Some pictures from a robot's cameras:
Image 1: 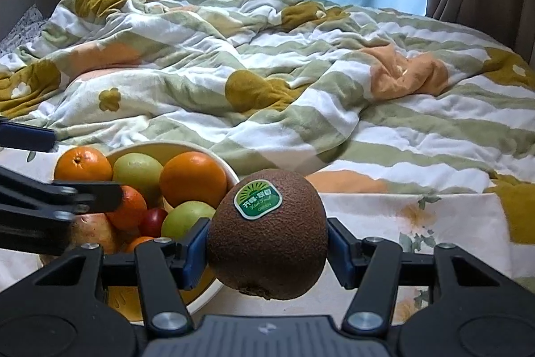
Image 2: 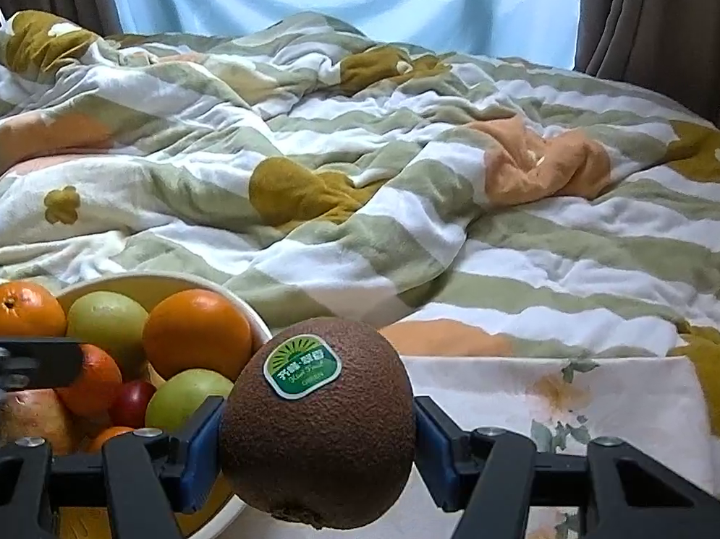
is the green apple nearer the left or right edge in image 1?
Left.
